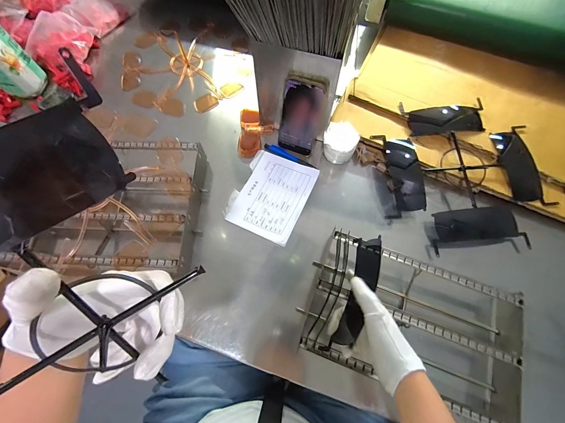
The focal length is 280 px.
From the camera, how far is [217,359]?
0.46 metres

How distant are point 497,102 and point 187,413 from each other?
84.6 cm

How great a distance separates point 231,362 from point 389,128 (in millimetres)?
539

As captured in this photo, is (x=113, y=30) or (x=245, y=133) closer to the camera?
(x=245, y=133)

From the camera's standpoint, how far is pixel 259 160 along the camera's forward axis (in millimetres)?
586

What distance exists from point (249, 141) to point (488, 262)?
56.8cm

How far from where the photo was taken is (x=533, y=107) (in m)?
0.60

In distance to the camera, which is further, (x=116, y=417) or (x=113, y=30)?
(x=113, y=30)

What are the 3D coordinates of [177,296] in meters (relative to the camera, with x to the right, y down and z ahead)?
(-0.084, 0.068, 0.222)

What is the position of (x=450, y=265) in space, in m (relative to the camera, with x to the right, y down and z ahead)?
(0.309, 0.099, 0.510)

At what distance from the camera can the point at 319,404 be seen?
1.474 feet

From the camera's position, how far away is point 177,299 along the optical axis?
221mm

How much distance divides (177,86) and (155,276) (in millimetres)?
587

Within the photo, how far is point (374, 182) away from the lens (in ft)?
1.92

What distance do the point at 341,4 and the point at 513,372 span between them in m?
0.56

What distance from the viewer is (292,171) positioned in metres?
0.58

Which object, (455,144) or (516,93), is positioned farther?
(516,93)

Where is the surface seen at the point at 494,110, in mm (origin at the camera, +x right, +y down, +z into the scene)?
(461, -221, 603)

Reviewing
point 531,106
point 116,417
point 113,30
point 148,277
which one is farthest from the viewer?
point 113,30

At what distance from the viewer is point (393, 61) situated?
0.65 meters

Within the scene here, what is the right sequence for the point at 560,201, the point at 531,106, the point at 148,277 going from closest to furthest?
the point at 148,277
the point at 560,201
the point at 531,106

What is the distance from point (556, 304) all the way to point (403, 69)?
604mm

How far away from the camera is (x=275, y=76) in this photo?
558 millimetres
